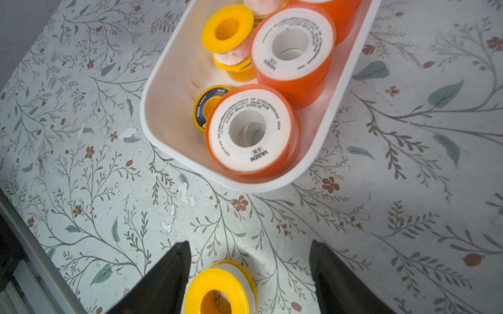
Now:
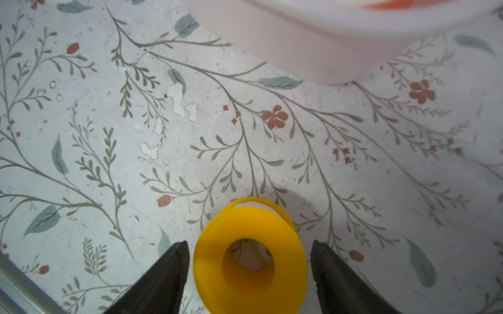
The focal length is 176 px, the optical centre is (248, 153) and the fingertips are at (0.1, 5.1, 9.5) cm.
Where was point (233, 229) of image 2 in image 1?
[207, 283]
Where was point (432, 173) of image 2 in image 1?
[343, 243]
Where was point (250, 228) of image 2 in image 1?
[217, 283]
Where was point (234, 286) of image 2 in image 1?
out of view
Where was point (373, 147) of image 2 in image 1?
[302, 224]
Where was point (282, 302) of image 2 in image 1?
out of view
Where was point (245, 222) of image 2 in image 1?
[212, 279]
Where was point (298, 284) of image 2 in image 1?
out of view
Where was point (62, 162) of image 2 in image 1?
[117, 234]
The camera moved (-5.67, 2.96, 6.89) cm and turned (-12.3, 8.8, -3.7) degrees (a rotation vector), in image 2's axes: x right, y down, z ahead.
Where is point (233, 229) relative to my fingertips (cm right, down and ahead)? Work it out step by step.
Match in image 1: (207, 283)
Lens distortion: small
Without the rotation = (207, 283) rotated by (12.3, -8.8, 3.7) degrees = (177, 233)
Shift in x = 177 - 233 = -56 px
Pixels from centre = 177 - 248 = -71 px
Depth = (focal length * move right - pixels from centre * move ahead) / shift = (176 * (-5.67) - (-71) * 6.89) / (-56) = (-997.92 - (-489.19)) / (-56) = -508.73 / (-56) = 9.1 cm
Right of the camera ~ -0.8 cm
Down from the camera ~ 3.6 cm
From the fingertips = (right, down, depth) - fingertips = (-0.8, 3.6, 9.1) - (0.1, 5.1, 9.5) = (-0.9, -1.5, -0.4) cm
If I closed now, would that point be between the fingertips? maybe
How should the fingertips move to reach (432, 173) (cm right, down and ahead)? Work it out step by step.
Match in image 1: (343, 243)
Lens distortion: small
Without the rotation = (343, 243) rotated by (12.3, -8.8, 3.7) degrees = (301, 200)
Shift in x = 301 - 432 = -131 px
Pixels from centre = 301 - 248 = 53 px
Depth = (focal length * move right - pixels from centre * move ahead) / shift = (176 * (-5.67) - 53 * 6.89) / (-131) = (-997.92 - 365.17) / (-131) = -1363.09 / (-131) = 10.4 cm
Right of the camera = (x - centre x) * depth / focal length = (432 - 248) * 10.4 / 176 = 10.9 cm
Down from the camera = (y - centre y) * depth / focal length = (173 - 153) * 10.4 / 176 = 1.2 cm
From the fingertips = (right, down, depth) - fingertips = (10.9, 1.2, 10.4) - (0.1, 5.1, 9.5) = (10.8, -3.9, 0.9) cm
If I closed now, would that point be between the fingertips? no
